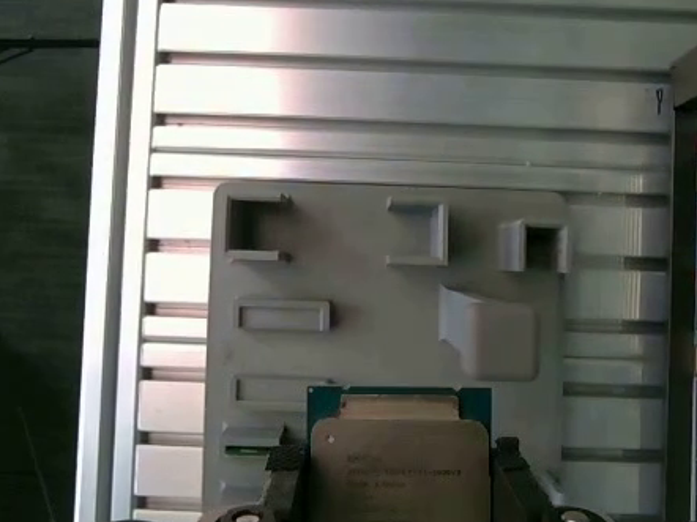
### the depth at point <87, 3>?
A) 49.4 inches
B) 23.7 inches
A)

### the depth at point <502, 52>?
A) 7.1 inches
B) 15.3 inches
B)

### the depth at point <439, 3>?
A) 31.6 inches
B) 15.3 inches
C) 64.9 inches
B)

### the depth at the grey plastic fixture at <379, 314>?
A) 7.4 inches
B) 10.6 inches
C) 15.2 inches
C)

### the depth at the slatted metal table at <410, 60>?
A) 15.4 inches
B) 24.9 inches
A)

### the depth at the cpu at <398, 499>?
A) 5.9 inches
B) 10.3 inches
A)

